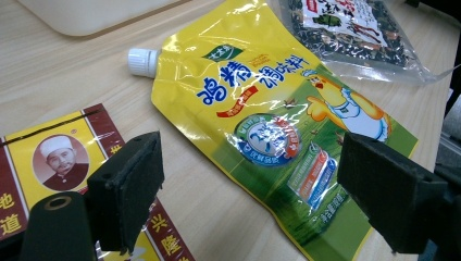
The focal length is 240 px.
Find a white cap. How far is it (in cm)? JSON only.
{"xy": [144, 61], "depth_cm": 17.2}
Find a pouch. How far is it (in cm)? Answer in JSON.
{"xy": [272, 125], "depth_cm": 15.5}
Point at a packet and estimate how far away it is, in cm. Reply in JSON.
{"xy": [49, 163], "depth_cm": 11.1}
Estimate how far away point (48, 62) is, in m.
0.178
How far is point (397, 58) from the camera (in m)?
0.255
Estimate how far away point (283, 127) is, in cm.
15.4
